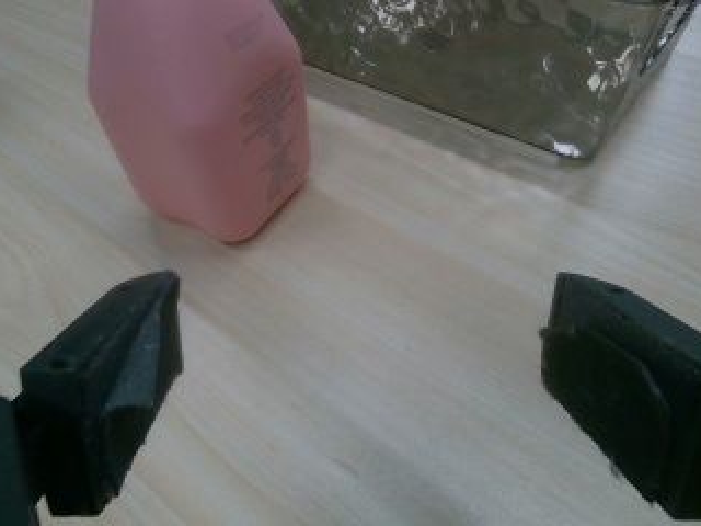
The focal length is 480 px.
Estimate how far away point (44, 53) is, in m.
0.352
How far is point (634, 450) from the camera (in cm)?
7.4
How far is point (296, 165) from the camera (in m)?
0.215
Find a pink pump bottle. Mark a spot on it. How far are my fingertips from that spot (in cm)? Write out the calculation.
Where the fingertips would meet: at (354, 299), depth ≈ 11.2 cm
Pink pump bottle: at (196, 75), depth ≈ 15.5 cm
Ahead = object depth − fingertip depth = 15.5 − 11.2 = 4.3 cm
Right of the fingertips ≈ -4.8 cm
Down from the fingertips ≈ -7.0 cm
Distance = √(ahead² + right² + down²) = √(4.3² + (-4.8)² + (-7.0)²) = 9.5 cm
